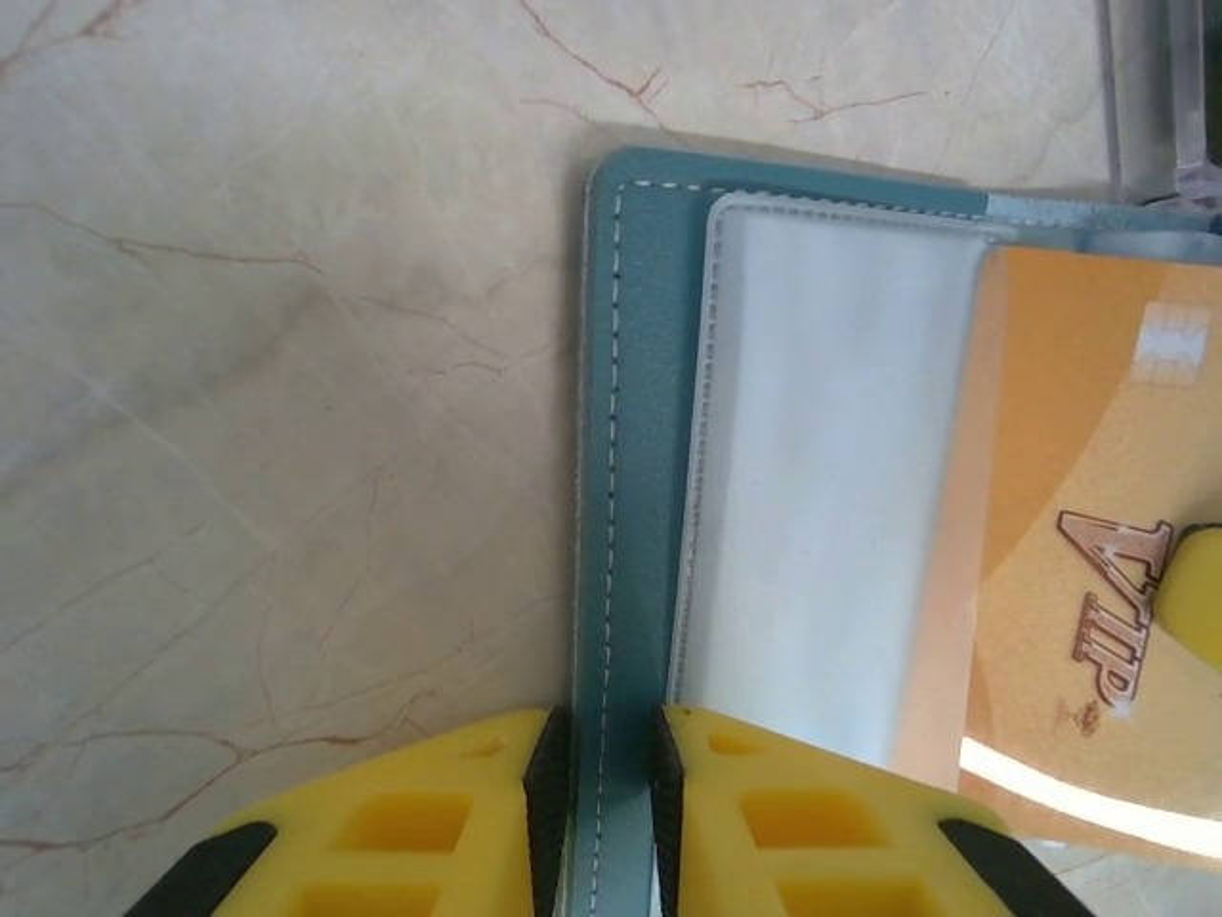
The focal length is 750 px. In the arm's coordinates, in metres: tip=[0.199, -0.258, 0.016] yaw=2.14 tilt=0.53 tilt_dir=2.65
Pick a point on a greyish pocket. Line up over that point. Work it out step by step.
Greyish pocket: at (821, 459)
Where the gripper would land: (606, 744)
Error right in the picture ≈ 0.029 m
Error up in the picture ≈ 0.034 m
Picture right, in the arm's axes = (cos(yaw), sin(yaw)) = (cos(2.14), sin(2.14)) = (-0.539, 0.842)
Picture up, in the arm's axes = (-sin(yaw), cos(yaw)) = (-0.842, -0.539)
Move = error right · picture right + error up · picture up = 0.029 · (-0.539, 0.842) + 0.034 · (-0.842, -0.539) = (-0.044, 0.006) m
Goal = tip + move = (0.199, -0.258) + (-0.044, 0.006) = (0.155, -0.252) m
Length of the move = √((-0.044)² + 0.006²) = 0.044 m
Lined up before the move (within 0.02 m)? 0.044 ≥ 0.02, so no
